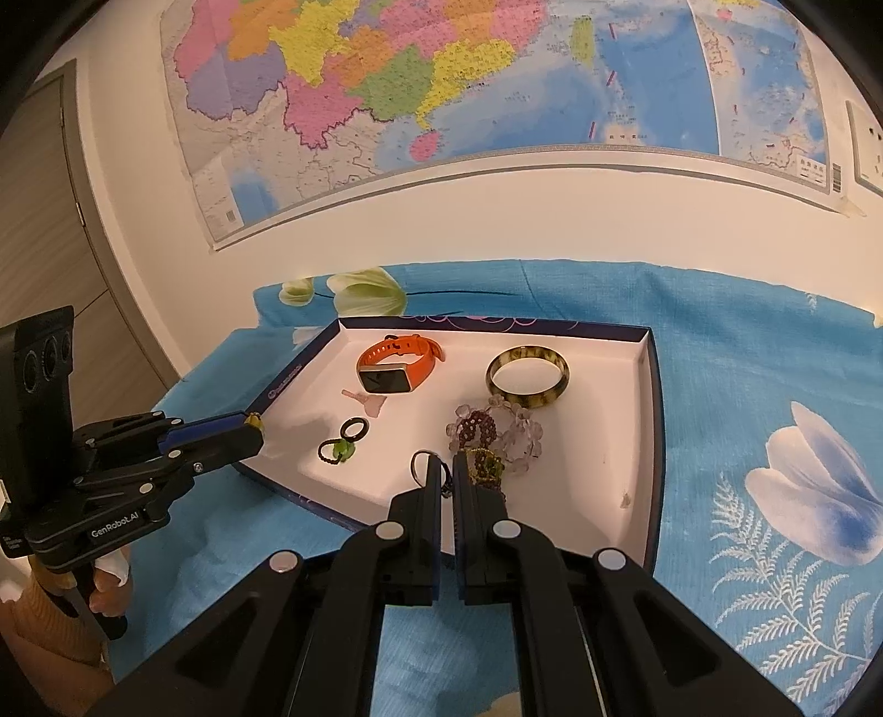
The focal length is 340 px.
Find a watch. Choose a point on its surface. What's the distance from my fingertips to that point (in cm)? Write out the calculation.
Where the fingertips would meet: at (446, 474), depth ≈ 12.9 cm
Watch: at (395, 366), depth ≈ 25.6 cm
Forward = object depth − fingertip depth = 25.6 − 12.9 = 12.7 cm
Right of the fingertips ≈ -3.8 cm
Down from the fingertips ≈ -4.8 cm
Distance = √(forward² + right² + down²) = √(12.7² + (-3.8)² + (-4.8)²) = 14.1 cm
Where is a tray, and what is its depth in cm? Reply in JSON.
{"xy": [652, 418], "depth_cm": 17.3}
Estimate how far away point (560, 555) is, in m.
0.07
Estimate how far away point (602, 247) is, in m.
0.27
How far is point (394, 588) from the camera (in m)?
0.07
